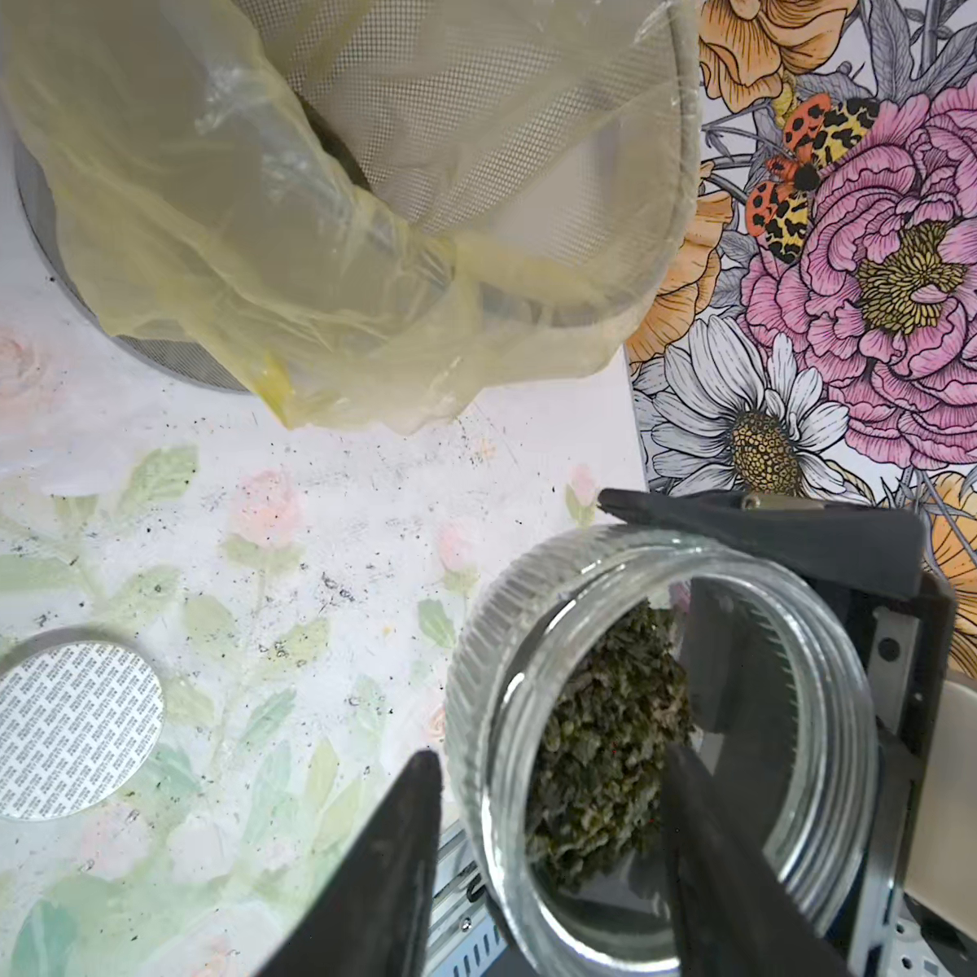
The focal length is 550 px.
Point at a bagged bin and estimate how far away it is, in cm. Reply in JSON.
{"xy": [513, 120], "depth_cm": 32.5}
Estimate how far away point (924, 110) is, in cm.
52.0
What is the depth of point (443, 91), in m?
0.346
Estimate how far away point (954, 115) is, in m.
0.505
